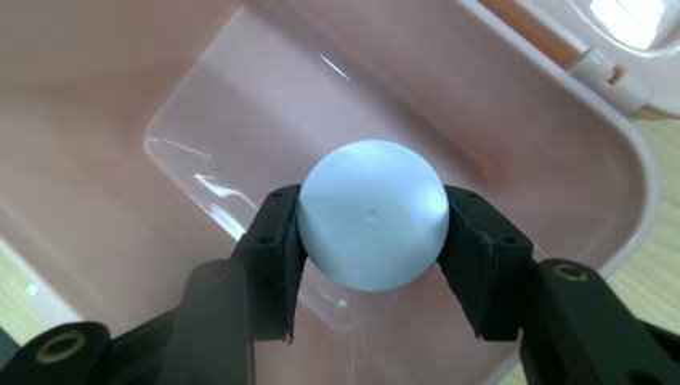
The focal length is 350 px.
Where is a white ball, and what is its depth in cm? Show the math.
Position in the image: (374, 202)
Endpoints: (373, 141), (373, 291)
Size in pixels = 291 - 141 = 150 px
True size ≈ 3.6 cm
Depth = focal length × true size / size in pixels = 350 × 3.6 / 150 = 8.4 cm
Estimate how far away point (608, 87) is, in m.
0.091
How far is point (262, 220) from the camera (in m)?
0.082
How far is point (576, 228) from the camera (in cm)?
11.7
